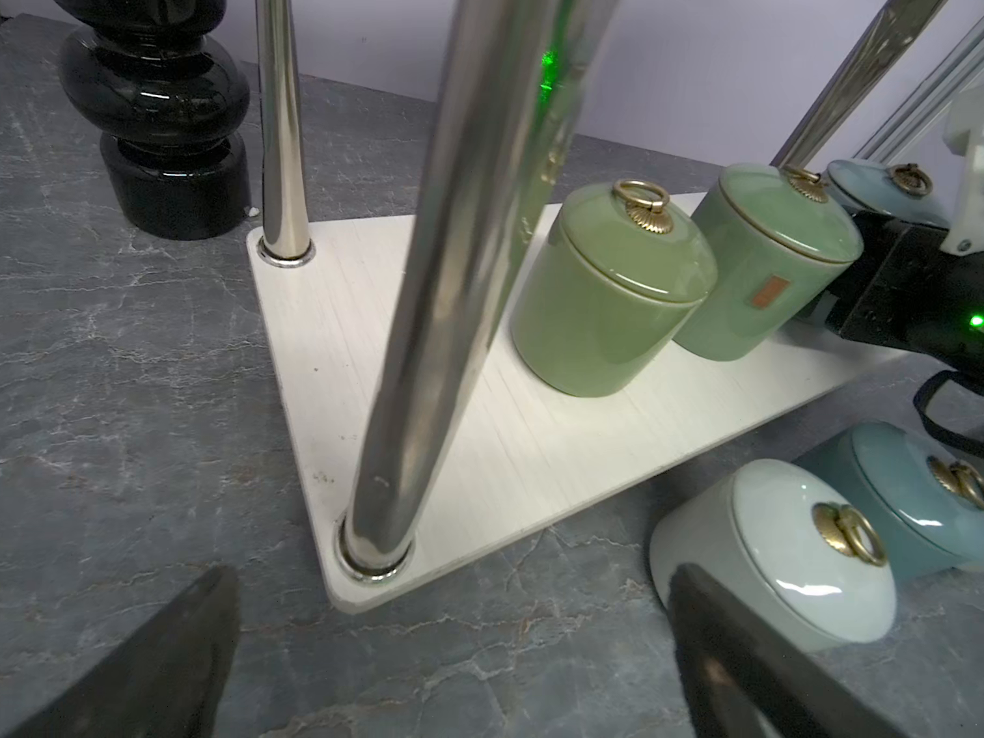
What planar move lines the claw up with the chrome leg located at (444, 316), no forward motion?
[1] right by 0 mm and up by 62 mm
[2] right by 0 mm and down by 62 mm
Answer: [1] right by 0 mm and up by 62 mm
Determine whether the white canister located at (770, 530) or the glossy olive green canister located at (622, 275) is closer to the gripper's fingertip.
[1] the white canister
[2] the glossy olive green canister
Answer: [2] the glossy olive green canister
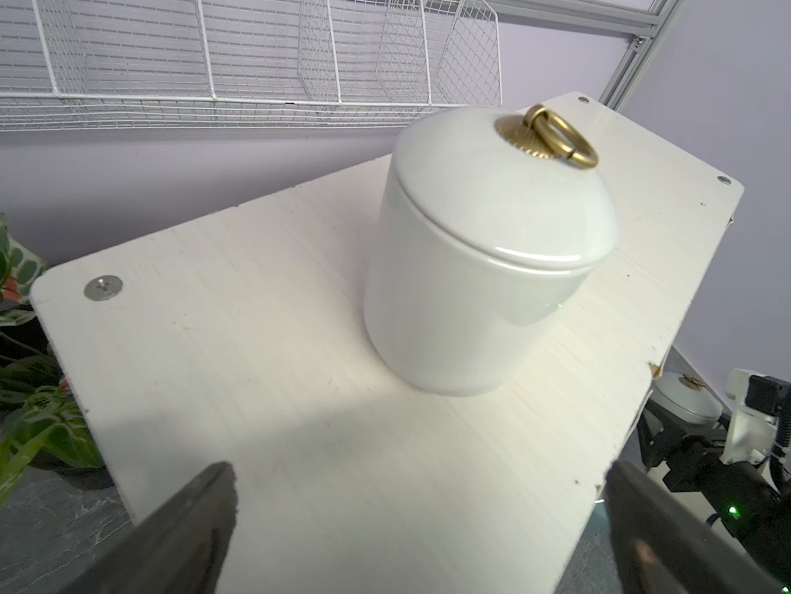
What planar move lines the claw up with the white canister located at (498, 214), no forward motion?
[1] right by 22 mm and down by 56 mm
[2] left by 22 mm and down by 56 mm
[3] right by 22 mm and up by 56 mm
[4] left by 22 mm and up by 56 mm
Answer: [3] right by 22 mm and up by 56 mm
